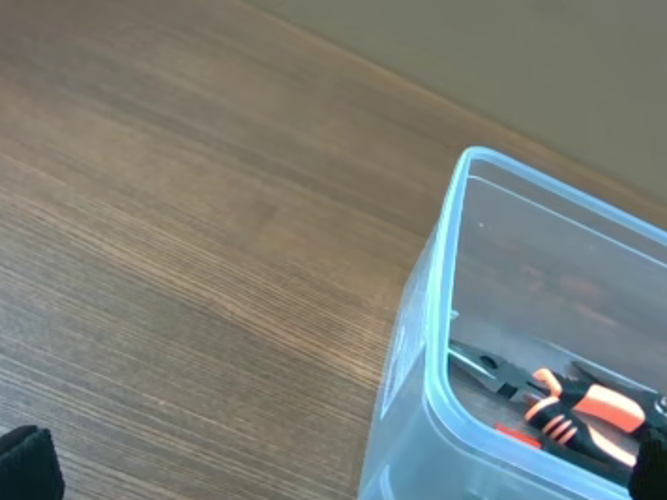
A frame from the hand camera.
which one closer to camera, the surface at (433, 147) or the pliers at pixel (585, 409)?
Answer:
pliers at pixel (585, 409)
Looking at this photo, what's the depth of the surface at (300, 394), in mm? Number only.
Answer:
293
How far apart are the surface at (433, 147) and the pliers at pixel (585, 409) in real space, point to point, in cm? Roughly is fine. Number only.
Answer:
27
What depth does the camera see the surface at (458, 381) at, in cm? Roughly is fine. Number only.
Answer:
34
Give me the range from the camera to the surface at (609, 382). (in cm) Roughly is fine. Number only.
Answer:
37
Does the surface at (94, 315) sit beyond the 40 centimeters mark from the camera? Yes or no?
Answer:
no
